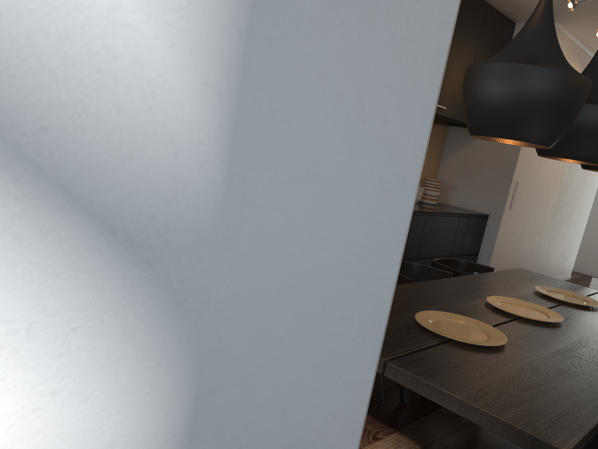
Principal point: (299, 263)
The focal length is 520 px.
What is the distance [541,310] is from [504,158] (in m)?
3.16

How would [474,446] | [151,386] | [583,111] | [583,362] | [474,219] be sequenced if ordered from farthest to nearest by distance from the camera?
[474,219] > [474,446] > [583,111] > [583,362] > [151,386]

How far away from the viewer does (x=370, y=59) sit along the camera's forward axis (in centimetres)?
23

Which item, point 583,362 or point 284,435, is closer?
point 284,435

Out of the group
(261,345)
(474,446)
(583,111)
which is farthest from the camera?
(474,446)

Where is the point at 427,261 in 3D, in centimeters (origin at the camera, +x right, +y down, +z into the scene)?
(119, -2, 478)

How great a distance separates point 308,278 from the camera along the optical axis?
0.24 meters

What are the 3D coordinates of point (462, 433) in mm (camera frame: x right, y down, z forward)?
(832, 867, 2634)

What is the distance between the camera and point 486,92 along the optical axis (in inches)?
67.1

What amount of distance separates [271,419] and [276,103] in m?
0.15

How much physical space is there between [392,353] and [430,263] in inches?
130

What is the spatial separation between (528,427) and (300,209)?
1.34 m

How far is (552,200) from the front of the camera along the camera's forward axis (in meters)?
6.26

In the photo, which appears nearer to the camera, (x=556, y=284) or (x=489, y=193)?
(x=556, y=284)

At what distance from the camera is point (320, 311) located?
0.25 metres

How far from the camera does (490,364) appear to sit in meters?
1.73

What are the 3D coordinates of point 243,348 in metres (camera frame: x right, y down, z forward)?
(-0.02, 0.04, 0.22)

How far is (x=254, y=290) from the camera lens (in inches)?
8.5

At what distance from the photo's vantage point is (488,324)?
219cm

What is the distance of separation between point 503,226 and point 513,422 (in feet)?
14.6

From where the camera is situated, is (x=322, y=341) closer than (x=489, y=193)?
Yes

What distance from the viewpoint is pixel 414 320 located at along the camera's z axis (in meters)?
2.07

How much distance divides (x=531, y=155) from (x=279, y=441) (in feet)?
19.2
